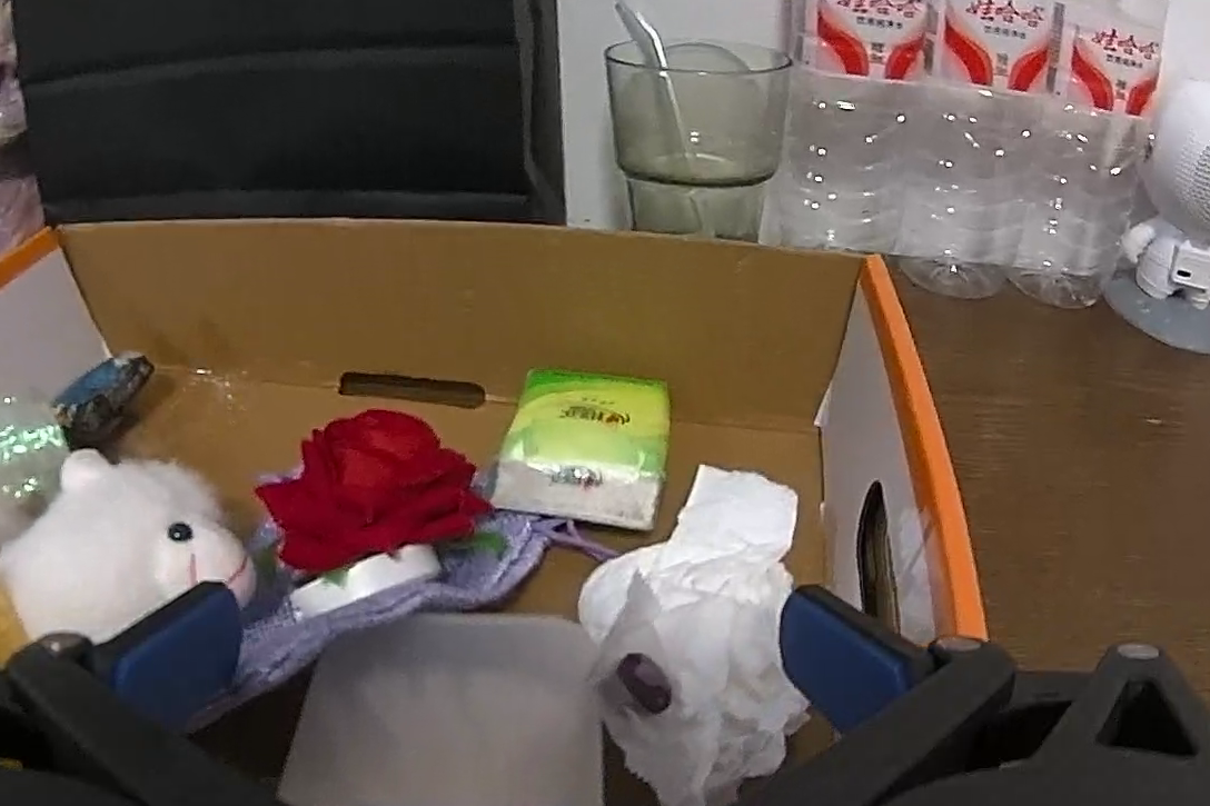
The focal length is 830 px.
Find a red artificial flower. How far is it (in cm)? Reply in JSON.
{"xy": [383, 484], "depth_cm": 21.1}
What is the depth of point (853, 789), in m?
0.061
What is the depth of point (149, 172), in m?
0.361
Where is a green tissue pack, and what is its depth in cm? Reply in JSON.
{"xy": [586, 448], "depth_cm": 24.3}
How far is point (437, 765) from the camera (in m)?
0.149
